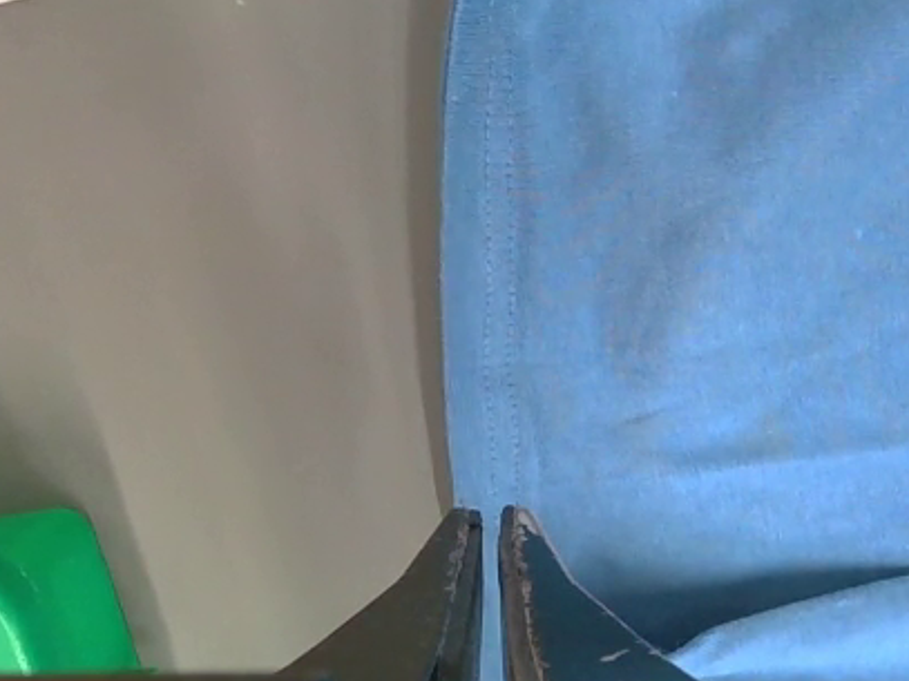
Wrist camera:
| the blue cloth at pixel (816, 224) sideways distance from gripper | 77 millimetres to the right. |
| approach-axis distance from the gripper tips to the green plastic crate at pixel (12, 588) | 9 millimetres. |
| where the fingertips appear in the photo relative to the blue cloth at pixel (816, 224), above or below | Below. |
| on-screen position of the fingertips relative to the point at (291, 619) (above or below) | Above. |
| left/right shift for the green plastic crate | 101 millimetres to the left. |
